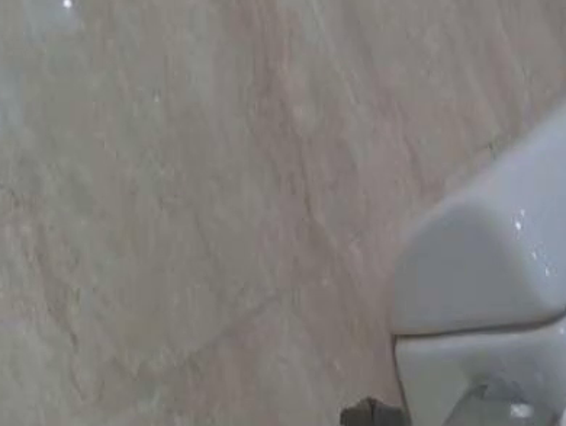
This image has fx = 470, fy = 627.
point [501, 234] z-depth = 23.7 centimeters
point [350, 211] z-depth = 36.9 centimeters
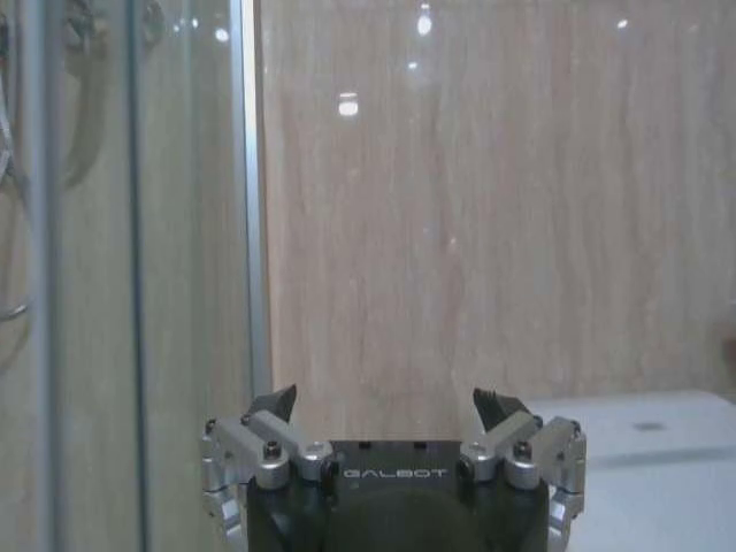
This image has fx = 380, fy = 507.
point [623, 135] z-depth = 77.5 centimeters
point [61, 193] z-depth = 70.9 centimeters
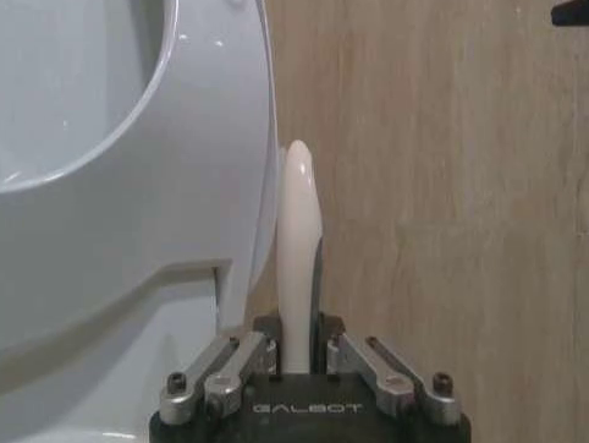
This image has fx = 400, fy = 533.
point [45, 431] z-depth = 21.9 centimeters
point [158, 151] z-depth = 22.4 centimeters
